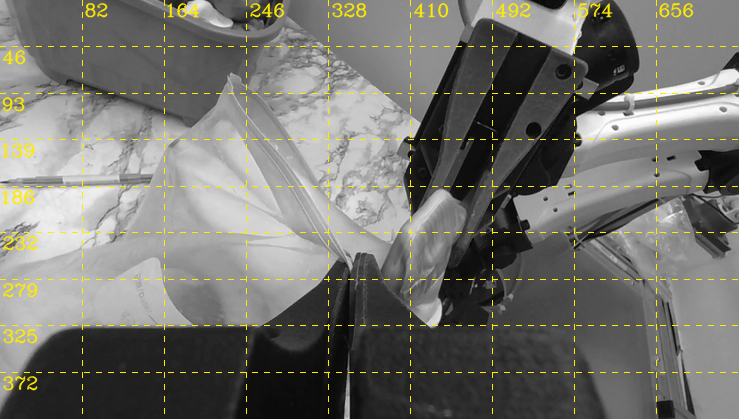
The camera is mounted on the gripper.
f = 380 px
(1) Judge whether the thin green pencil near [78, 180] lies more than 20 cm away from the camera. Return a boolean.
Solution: True
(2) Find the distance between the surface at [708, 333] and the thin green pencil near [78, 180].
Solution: The distance separating the surface at [708, 333] and the thin green pencil near [78, 180] is roughly 297.8 cm.
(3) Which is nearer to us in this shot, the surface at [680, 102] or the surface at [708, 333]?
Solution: Between the surface at [680, 102] and the surface at [708, 333], the lens is nearest to the surface at [680, 102].
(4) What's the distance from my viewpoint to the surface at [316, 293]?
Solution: The distance from the camera to the surface at [316, 293] comes out to 10.1 cm.
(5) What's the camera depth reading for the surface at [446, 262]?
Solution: The range from the camera to the surface at [446, 262] is 17.0 cm.
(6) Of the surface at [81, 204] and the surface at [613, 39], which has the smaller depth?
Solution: Of the two, the surface at [81, 204] and the surface at [613, 39], the one nearest the camera is the surface at [613, 39].
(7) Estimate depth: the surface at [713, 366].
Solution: Looking through the camera, the surface at [713, 366] is about 206.2 cm away.
